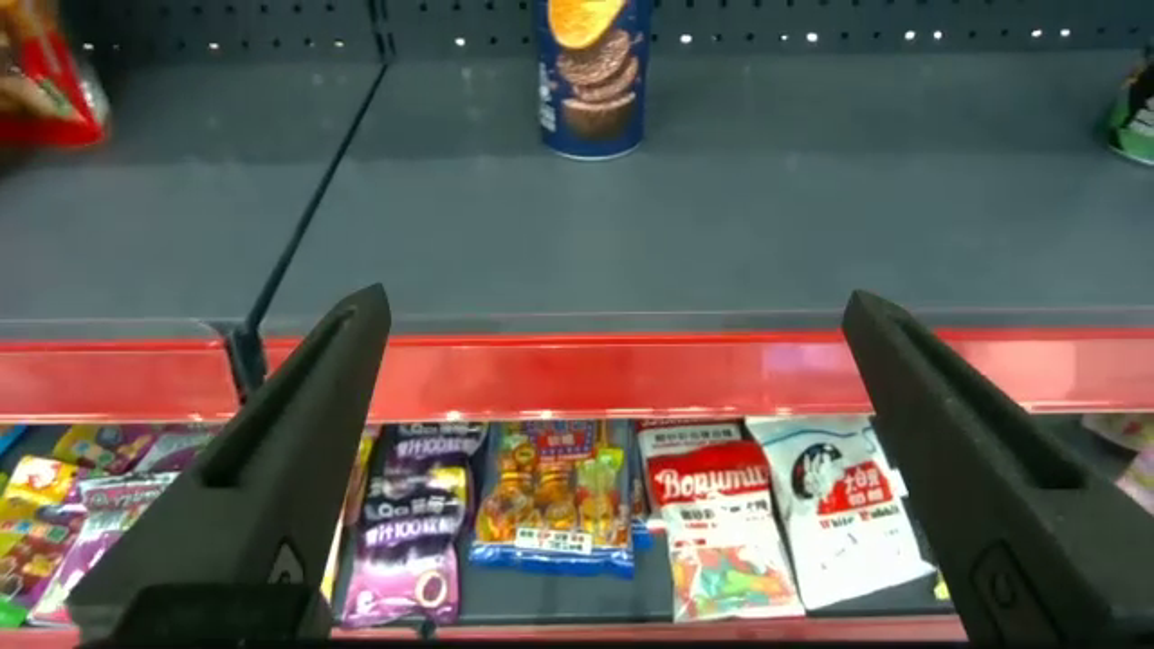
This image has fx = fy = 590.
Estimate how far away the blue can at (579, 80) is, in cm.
33.5
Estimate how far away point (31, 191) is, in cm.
34.1
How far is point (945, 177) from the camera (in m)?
0.333
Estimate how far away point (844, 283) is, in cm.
27.0
